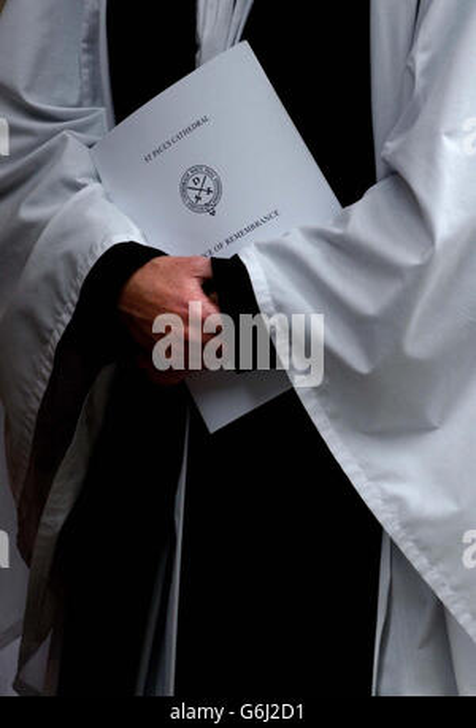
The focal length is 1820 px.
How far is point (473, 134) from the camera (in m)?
1.142
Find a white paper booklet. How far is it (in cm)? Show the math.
Location: (216, 186)
Endpoints: (203, 65), (238, 414)
Apparent span = sqrt((238 - 203)^2 + (414 - 65)^2) = 351 px
True span ≈ 23.5 cm
Depth = focal length * true span / apparent span = 1820 * 23.5 / 351 = 121.9 cm
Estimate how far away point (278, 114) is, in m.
1.218
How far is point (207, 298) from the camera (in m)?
1.185
